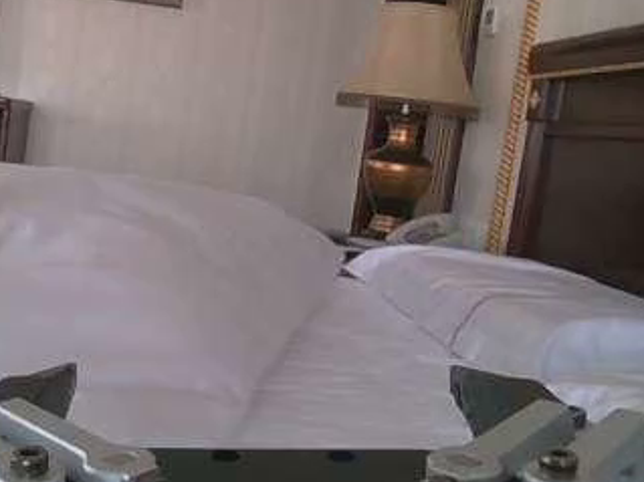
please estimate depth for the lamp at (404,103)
About 2.335 m.
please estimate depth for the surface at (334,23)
About 3.614 m.
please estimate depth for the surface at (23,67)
About 3.359 m.
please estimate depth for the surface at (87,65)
About 3.417 m.
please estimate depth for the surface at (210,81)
About 3.540 m.
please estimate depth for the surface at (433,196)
About 2.628 m.
